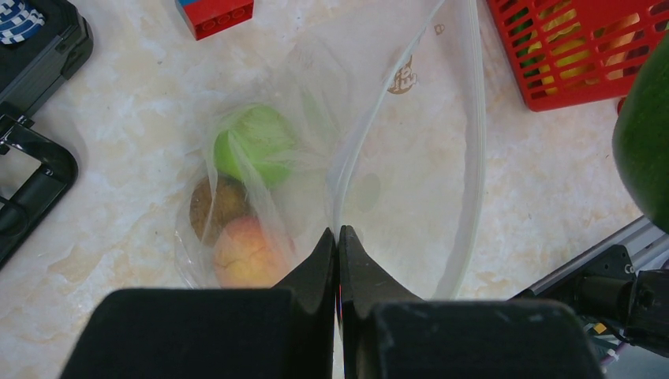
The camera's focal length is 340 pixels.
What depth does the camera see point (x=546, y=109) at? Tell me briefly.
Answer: That's 17.2 inches.
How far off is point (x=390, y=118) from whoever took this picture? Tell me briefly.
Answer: Roughly 15.9 inches from the viewpoint.
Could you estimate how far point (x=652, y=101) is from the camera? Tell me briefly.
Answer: Around 3.9 inches.
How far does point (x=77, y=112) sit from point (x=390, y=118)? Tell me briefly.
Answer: Looks like 12.3 inches.
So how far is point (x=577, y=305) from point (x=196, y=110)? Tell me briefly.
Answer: 20.8 inches or so.
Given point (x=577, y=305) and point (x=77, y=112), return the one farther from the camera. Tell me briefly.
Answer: Point (x=577, y=305) is deeper.
